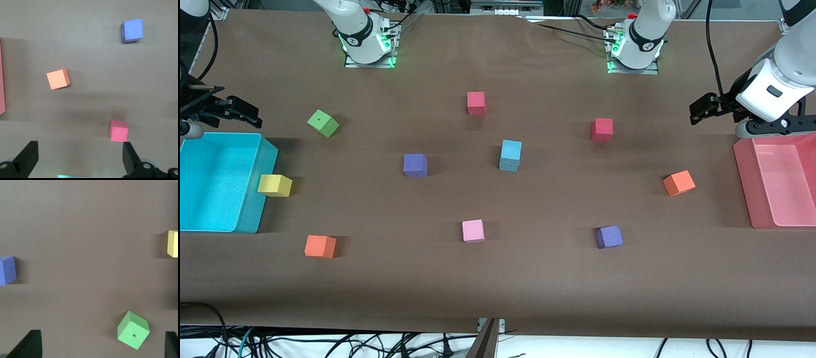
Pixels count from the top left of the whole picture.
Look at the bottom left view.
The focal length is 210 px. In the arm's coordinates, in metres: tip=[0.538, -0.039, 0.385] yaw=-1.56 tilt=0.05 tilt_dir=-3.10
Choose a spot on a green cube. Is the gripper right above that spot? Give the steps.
Green cube: pixel (132, 330)
Where the gripper would land: (113, 256)
Gap right in the image: about 0.047 m
Gap up in the image: about -0.181 m
Image right, in the arm's axes = (cos(yaw), sin(yaw)) = (cos(-1.56), sin(-1.56)) = (0.011, -1.000)
Image up, in the arm's axes = (-sin(yaw), cos(yaw)) = (1.000, 0.011)
Move = gap right * image right + gap up * image up = 0.047 * (0.011, -1.000) + (-0.181) * (1.000, 0.011) = (-0.180, -0.049) m
Target = tip + move = (0.538, -0.039) + (-0.180, -0.049) = (0.358, -0.088) m
Distance to move = sqrt((-0.180)^2 + (-0.049)^2) = 0.187 m
Lined up (within 0.02 m)? 0.187 >= 0.02, so no
